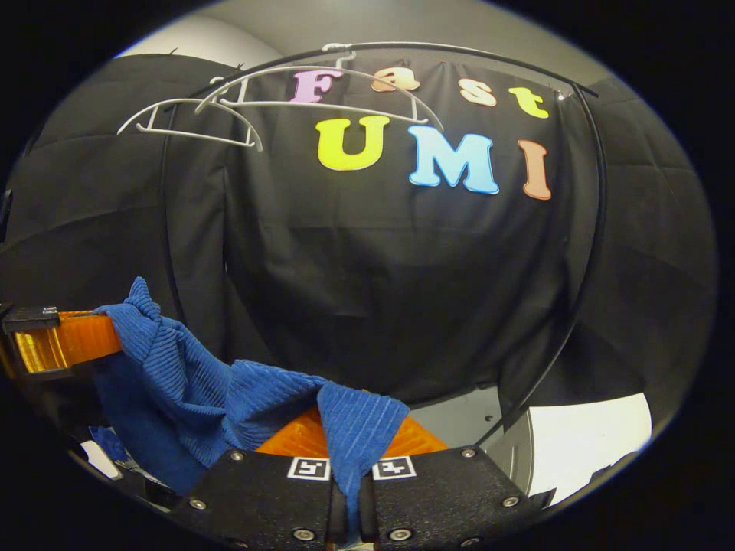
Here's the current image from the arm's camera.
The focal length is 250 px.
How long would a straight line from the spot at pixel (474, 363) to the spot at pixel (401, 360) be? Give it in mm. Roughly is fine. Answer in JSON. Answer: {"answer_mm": 363}
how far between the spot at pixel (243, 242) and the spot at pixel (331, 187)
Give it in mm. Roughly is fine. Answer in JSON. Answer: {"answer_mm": 467}
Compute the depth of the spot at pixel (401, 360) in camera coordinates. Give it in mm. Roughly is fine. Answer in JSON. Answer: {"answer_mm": 975}
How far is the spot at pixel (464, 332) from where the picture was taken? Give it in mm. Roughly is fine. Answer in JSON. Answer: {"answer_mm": 948}
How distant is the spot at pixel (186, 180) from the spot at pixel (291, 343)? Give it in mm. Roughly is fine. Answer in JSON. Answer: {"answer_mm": 925}
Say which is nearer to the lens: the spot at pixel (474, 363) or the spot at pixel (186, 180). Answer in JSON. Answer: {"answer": "spot at pixel (186, 180)"}
